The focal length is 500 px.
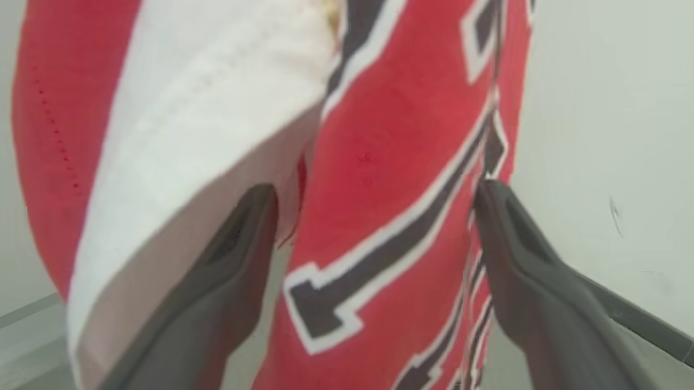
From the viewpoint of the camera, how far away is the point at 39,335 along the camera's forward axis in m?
0.624

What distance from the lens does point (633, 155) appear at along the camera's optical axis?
0.620 meters

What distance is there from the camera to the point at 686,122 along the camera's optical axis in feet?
1.884

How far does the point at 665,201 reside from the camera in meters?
0.621

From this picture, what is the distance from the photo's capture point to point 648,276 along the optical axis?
25.60 inches

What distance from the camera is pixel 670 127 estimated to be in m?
0.588

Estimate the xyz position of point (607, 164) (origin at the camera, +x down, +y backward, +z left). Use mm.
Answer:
(-39, -643, -337)

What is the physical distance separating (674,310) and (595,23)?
1.248 ft

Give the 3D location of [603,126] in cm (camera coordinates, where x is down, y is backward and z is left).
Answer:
(-8.6, -63.0, -32.3)

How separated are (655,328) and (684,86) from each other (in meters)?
0.313

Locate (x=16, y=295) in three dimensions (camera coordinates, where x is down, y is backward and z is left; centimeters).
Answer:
(13.2, -64.5, 43.3)

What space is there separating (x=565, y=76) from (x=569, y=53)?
0.027m

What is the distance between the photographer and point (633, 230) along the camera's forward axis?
25.70 inches

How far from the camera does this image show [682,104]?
569mm

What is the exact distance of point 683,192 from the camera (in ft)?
1.991
